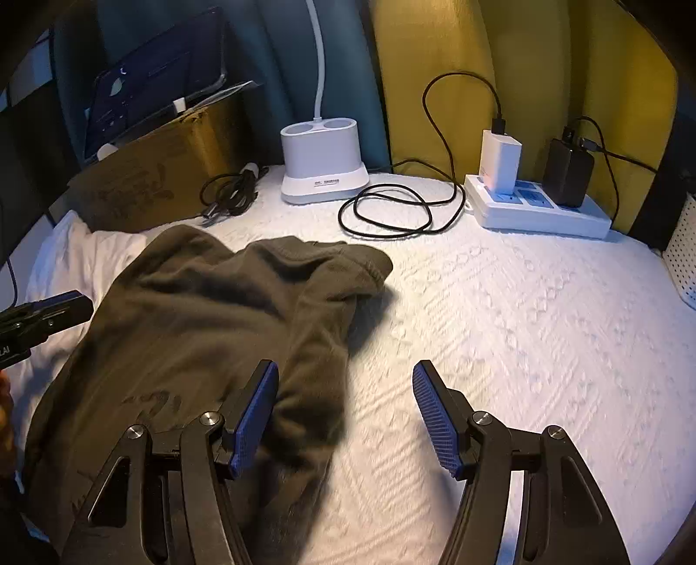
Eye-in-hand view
1. Straight-line distance, the white quilted cover at (x=522, y=326) to point (x=499, y=335)? Answer in cm. Digits only.
2.2
2. Quick one: depth of point (x=294, y=289)? Answer in cm. Digits only.
17.6
3. In terms of distance from the camera, does the white quilted cover at (x=522, y=326) exceed point (x=458, y=464)? Answer yes or no.
yes
4. Work out how far point (x=499, y=335) is from the camera's viewpoint. Answer in cm. Digits only.
15.9
5. What's the length of the vector from point (x=553, y=219) to point (x=559, y=234)? Answer in cm. Digits only.
2.1
6. Estimate the camera's range to point (x=559, y=234). Answer in cm. Digits only.
22.0
